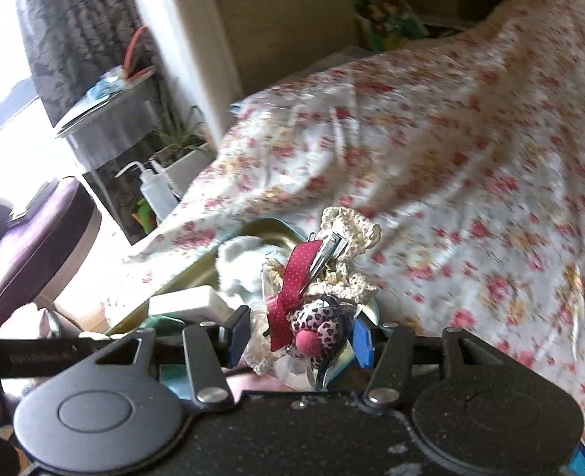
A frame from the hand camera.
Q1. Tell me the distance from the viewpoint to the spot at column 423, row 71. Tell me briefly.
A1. The spot at column 423, row 71 sits about 408 millimeters away.

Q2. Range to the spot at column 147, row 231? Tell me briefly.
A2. Looks like 806 millimeters.

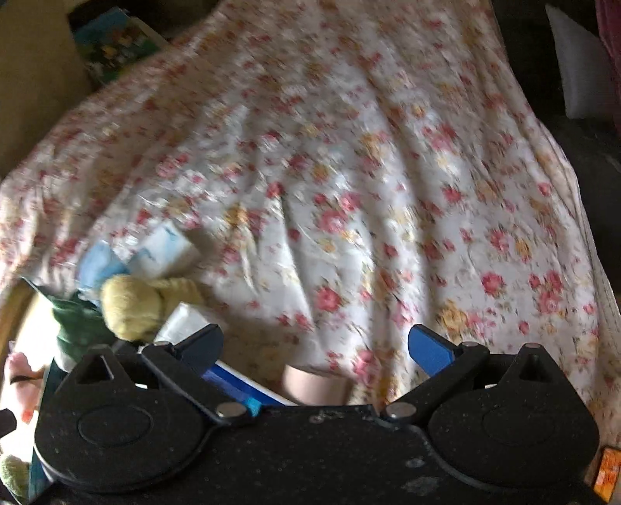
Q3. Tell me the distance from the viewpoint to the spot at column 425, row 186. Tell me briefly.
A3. The spot at column 425, row 186 sits about 298 millimeters away.

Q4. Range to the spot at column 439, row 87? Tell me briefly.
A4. Looks like 363 millimeters.

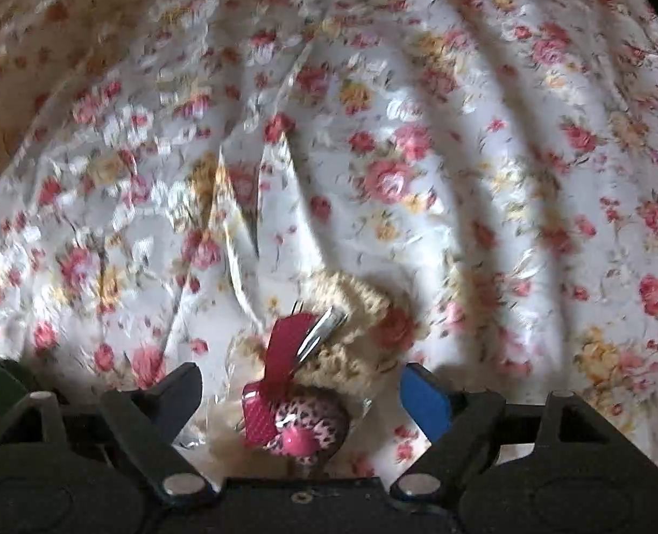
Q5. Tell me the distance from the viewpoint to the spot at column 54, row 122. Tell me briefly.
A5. The spot at column 54, row 122 sits about 260 millimeters away.

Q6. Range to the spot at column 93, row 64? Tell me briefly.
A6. Looks like 284 millimeters.

